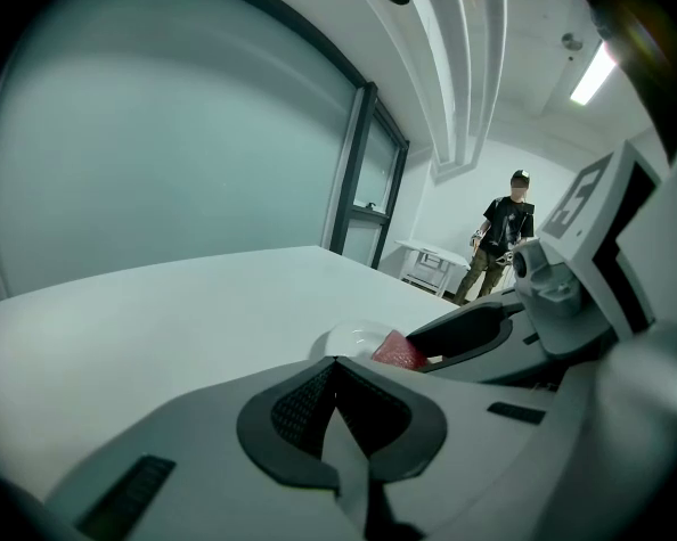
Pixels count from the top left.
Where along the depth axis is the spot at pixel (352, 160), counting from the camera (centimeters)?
97.6 cm.

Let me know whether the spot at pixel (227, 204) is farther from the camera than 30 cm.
Yep.

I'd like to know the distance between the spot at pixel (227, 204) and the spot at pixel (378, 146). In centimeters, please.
129.2 cm.

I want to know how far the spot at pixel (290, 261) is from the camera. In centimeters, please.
37.6 cm.

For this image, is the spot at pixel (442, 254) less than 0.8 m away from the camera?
Nope.

